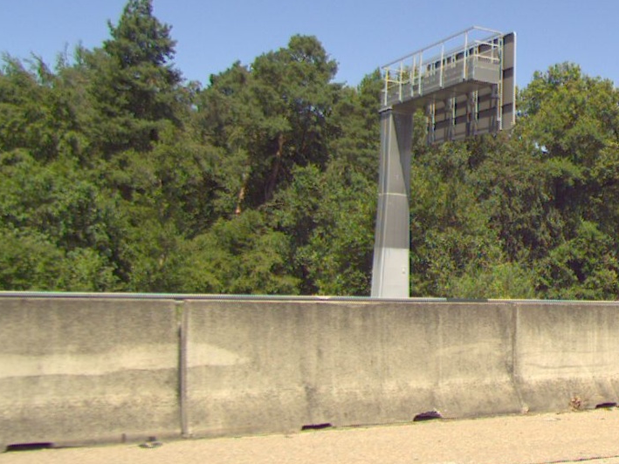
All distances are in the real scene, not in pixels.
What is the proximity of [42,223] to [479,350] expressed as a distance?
48.3 metres

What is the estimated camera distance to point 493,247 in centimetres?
3740

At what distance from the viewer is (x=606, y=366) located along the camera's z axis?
956cm

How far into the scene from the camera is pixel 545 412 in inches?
337

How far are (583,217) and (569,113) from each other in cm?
869

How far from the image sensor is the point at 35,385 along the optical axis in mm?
7470

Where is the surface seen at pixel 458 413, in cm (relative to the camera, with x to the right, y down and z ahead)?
(150, 177, 855)

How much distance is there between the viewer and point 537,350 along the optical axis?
30.4 ft

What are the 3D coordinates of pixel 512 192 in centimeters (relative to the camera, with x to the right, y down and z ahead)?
(1689, -326, 7026)

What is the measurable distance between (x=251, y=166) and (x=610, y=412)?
59.2m

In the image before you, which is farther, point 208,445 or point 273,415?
point 273,415

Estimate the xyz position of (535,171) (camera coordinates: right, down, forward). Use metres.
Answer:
(18.87, -5.01, 70.49)

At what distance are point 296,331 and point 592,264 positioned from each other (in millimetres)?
66718

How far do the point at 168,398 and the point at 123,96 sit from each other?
5517cm

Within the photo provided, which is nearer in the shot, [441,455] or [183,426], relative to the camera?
[441,455]

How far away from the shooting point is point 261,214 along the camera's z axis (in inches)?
2592

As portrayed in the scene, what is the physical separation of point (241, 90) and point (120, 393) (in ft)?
200

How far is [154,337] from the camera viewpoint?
781cm

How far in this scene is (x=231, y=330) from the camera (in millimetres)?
8057

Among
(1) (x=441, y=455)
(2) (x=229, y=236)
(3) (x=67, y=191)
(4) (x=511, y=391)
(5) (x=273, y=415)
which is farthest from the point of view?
(2) (x=229, y=236)

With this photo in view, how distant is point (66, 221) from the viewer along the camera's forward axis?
51.2m

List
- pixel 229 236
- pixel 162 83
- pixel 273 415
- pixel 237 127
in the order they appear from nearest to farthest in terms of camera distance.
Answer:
pixel 273 415, pixel 229 236, pixel 162 83, pixel 237 127
